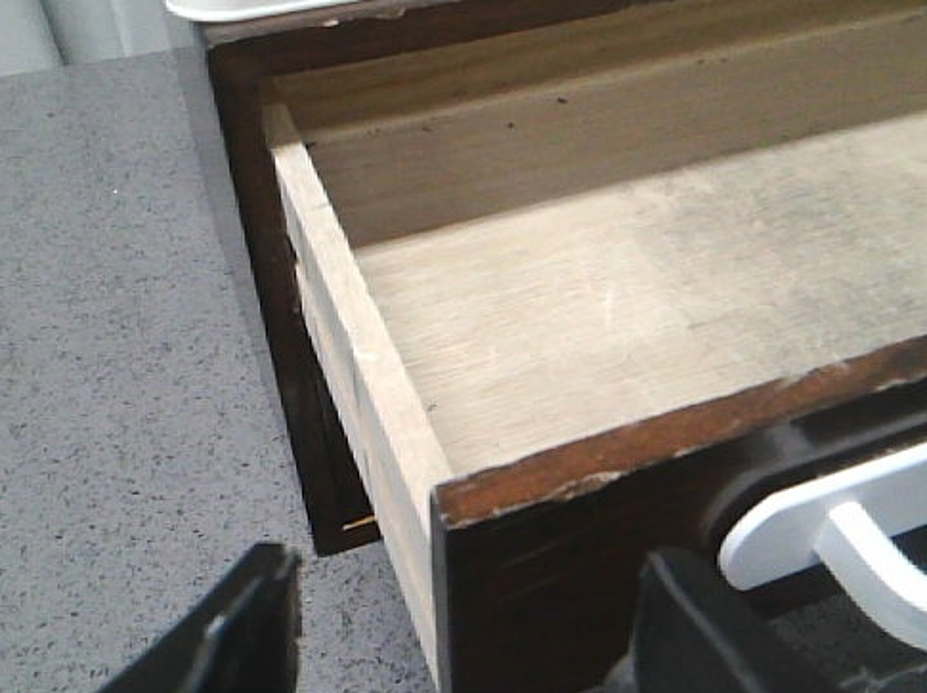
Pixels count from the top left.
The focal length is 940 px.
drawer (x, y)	(660, 285)
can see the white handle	true
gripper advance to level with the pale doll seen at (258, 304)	can't see any pale doll
